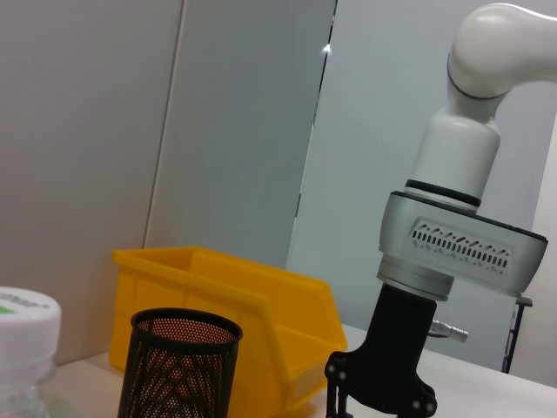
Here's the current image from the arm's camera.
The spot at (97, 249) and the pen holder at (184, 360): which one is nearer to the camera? pen holder at (184, 360)
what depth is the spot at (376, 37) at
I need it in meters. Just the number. 0.934
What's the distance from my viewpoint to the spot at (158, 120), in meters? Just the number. 0.598
